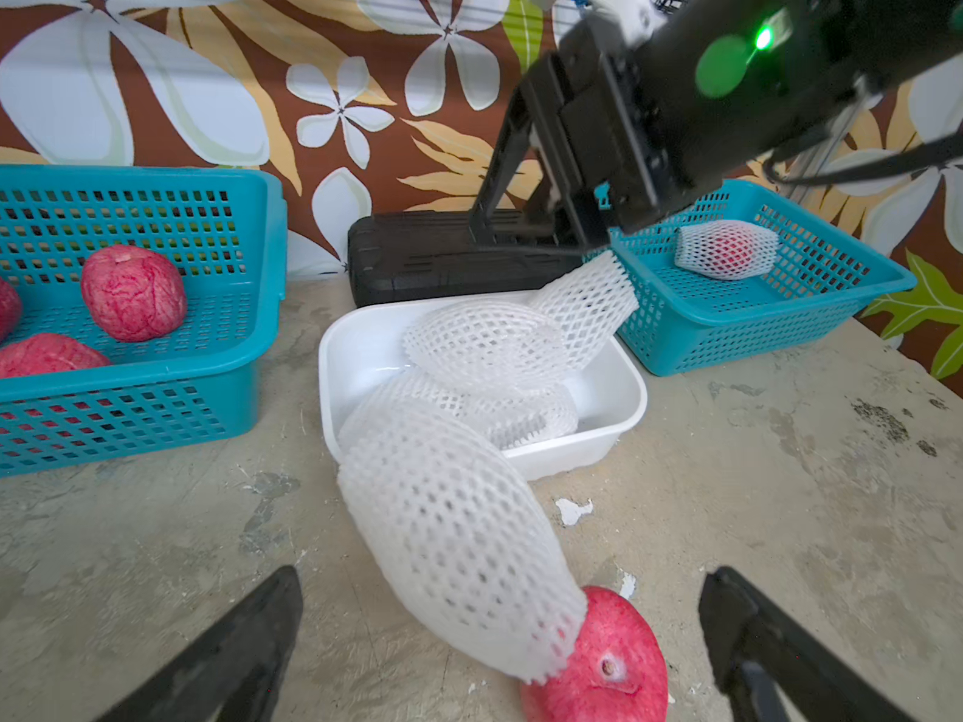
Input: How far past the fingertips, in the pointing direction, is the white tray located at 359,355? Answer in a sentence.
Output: The remaining forward travel before the fingers are even with the white tray located at 359,355 is 25.5 centimetres.
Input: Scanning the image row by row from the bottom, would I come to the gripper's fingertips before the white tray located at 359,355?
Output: Yes.
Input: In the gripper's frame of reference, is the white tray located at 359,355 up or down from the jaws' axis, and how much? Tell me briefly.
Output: Go 6.8 centimetres down.
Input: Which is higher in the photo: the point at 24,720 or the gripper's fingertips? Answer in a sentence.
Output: In the photo, the gripper's fingertips appear higher than the point at 24,720.
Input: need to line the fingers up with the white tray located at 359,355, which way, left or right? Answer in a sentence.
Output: To center on the white tray located at 359,355, the arm must translate left.
